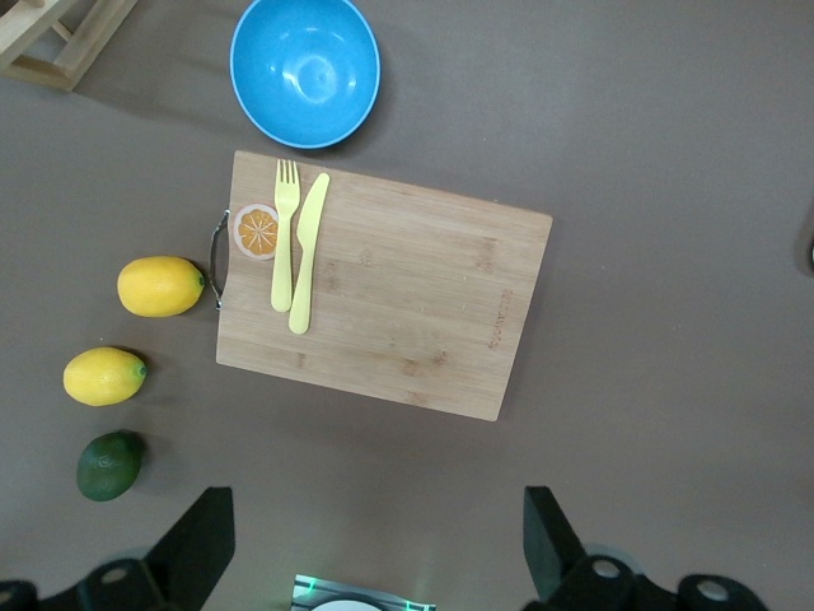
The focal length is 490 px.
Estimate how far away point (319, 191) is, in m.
0.501
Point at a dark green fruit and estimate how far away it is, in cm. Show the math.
Pixel: (110, 465)
Edge pixels: (83, 451), (136, 478)
Span in the image = √((136 − 83)² + (478 − 451)²) = 59 px
Real span ≈ 6.6 cm
Depth = focal length × real span / span in the image = 490 × 6.6 / 59 = 54.8 cm
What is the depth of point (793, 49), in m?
0.458
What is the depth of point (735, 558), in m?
0.612
